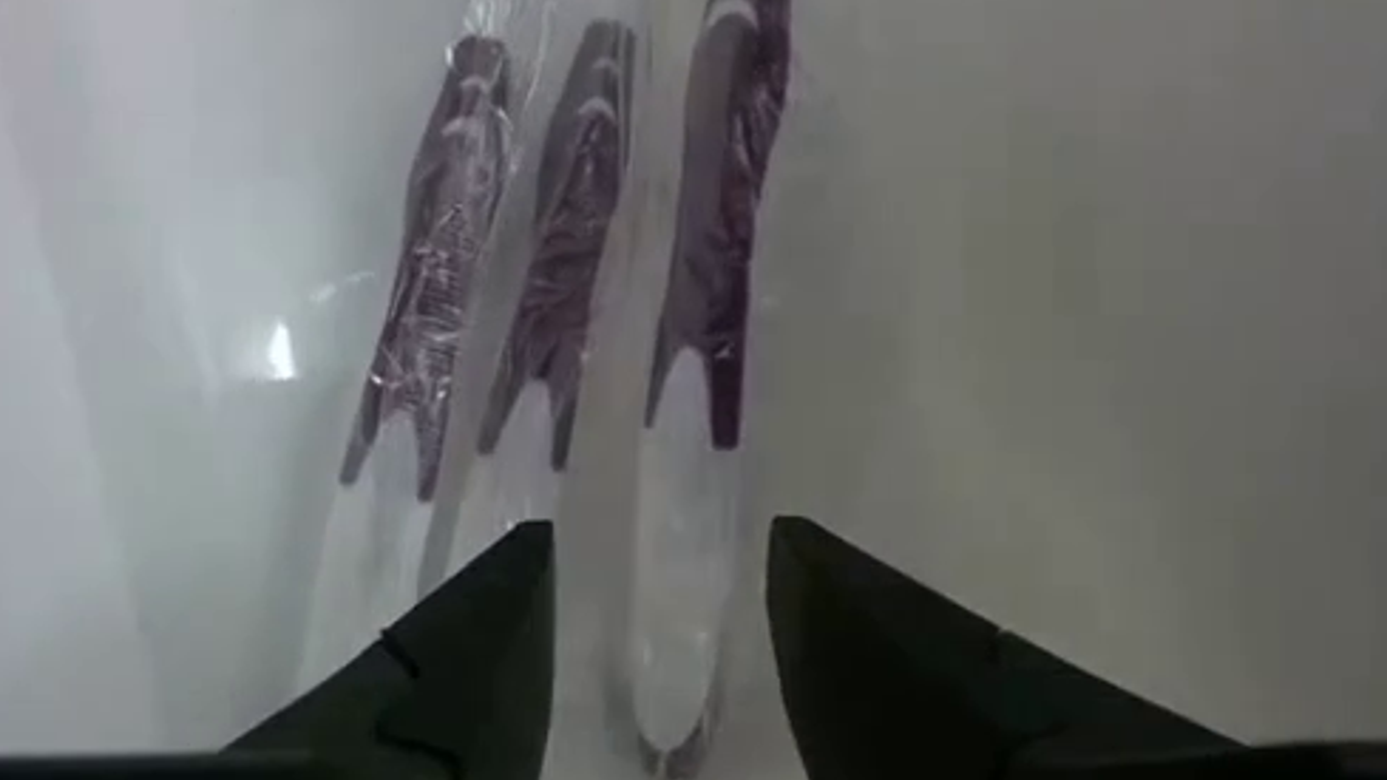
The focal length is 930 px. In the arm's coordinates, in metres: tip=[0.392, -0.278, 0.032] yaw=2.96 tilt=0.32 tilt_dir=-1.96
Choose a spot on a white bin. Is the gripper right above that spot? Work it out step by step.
White bin: at (1167, 333)
Where the gripper would land: (658, 541)
Gap right in the picture ≈ 0.079 m
Gap up in the picture ≈ 0.029 m
Picture right, in the arm's axes = (cos(yaw), sin(yaw)) = (cos(2.96), sin(2.96)) = (-0.984, 0.181)
Picture up, in the arm's axes = (-sin(yaw), cos(yaw)) = (-0.181, -0.984)
Move = gap right × picture right + gap up × picture up = 0.079 × (-0.984, 0.181) + 0.029 × (-0.181, -0.984) = (-0.083, -0.014) m
New position = tip + move = (0.392, -0.278) + (-0.083, -0.014) = (0.309, -0.292) m
Length of the move = √((-0.083)² + (-0.014)²) = 0.084 m
Lined up (within 0.02 m)? 0.084 ≥ 0.02, so no
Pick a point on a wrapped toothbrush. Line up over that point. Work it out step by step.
Wrapped toothbrush: at (690, 333)
Where the gripper would land: (658, 541)
Gap right in the picture ≈ 0.004 m
Gap up in the picture ≈ 0.028 m
Picture right, in the arm's axes = (cos(yaw), sin(yaw)) = (cos(2.96), sin(2.96)) = (-0.984, 0.181)
Picture up, in the arm's axes = (-sin(yaw), cos(yaw)) = (-0.181, -0.984)
Move = gap right × picture right + gap up × picture up = 0.004 × (-0.984, 0.181) + 0.028 × (-0.181, -0.984) = (-0.009, -0.027) m
New position = tip + move = (0.392, -0.278) + (-0.009, -0.027) = (0.383, -0.305) m
Length of the move = √((-0.009)² + (-0.027)²) = 0.028 m
Lined up before moving (within 0.02 m)? 0.028 ≥ 0.02, so no
